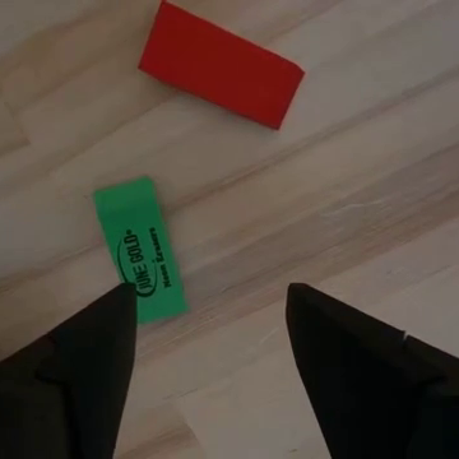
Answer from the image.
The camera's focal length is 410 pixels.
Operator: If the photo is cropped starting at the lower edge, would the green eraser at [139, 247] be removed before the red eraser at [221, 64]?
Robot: Yes.
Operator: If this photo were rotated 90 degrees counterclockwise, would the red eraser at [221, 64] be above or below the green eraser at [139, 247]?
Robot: Above.
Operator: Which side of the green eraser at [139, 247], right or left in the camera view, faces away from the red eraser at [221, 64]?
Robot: Left.
